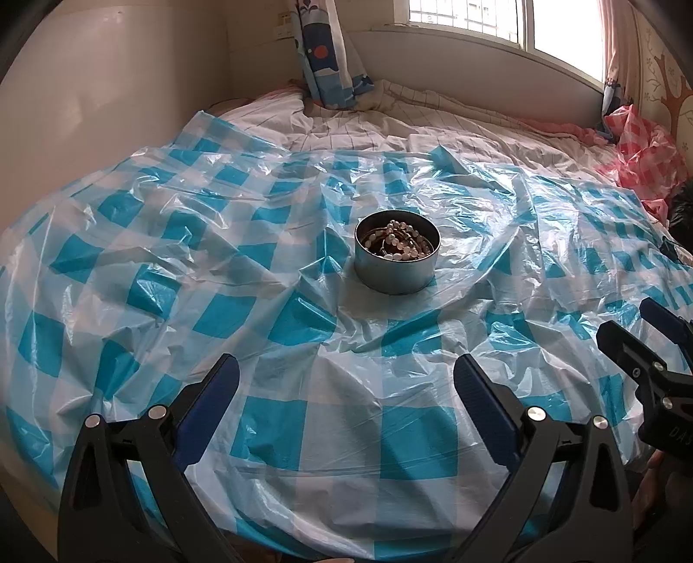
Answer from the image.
3D distance between pixel <312, 477> and pixel <442, 415> = 0.104 metres
3D distance between pixel <414, 193> and pixel <317, 173> = 0.203 metres
3D distance between pixel <163, 323> and pixel <295, 462> = 0.193 metres
lens-to-pixel <317, 173> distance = 0.514 metres
pixel <312, 477> depth value = 0.150 metres
pixel <442, 415> depth value = 0.169 metres
foreground pick, pixel <414, 193> vs pixel <163, 323> = Pixel <163, 323>
